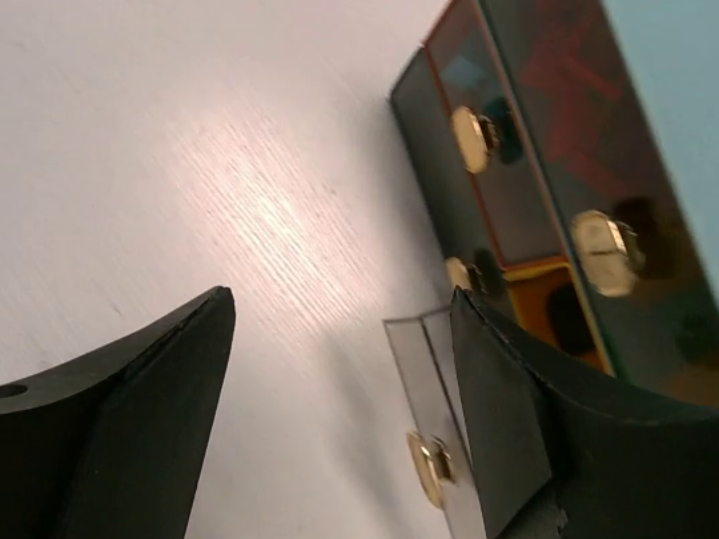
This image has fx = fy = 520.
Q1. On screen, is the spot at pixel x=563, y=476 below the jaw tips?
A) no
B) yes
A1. B)

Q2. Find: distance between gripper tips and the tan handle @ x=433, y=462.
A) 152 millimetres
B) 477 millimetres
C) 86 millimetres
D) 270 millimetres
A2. A)

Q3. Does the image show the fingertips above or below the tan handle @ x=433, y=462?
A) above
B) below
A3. A)

